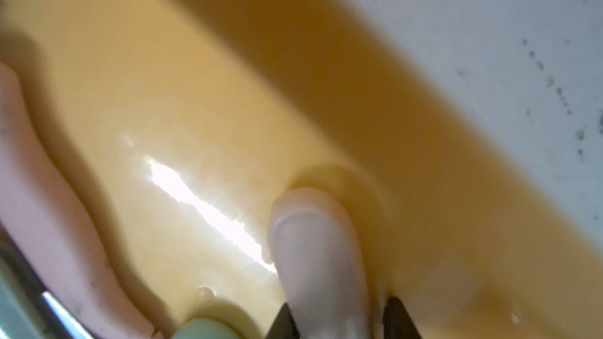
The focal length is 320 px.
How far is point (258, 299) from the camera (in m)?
0.098
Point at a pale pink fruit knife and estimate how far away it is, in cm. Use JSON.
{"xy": [317, 245], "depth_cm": 8.1}
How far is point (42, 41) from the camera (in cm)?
8.0
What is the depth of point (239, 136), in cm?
8.5
